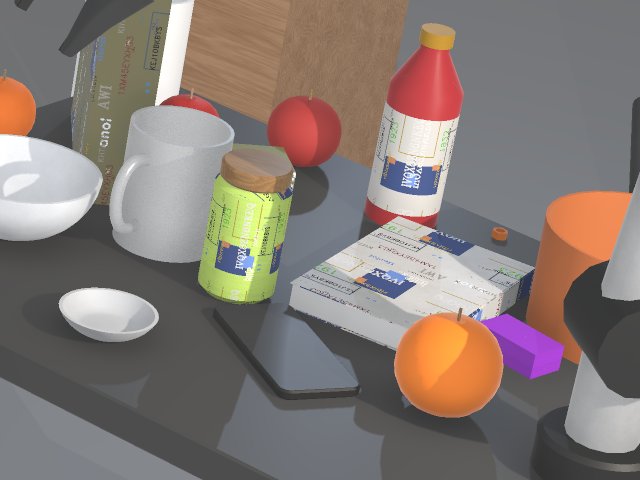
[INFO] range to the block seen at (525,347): 2.3 metres
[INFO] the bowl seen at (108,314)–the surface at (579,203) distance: 0.4 metres
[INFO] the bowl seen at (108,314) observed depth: 2.3 metres
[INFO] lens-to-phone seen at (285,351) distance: 2.3 metres
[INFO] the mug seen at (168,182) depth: 2.4 metres
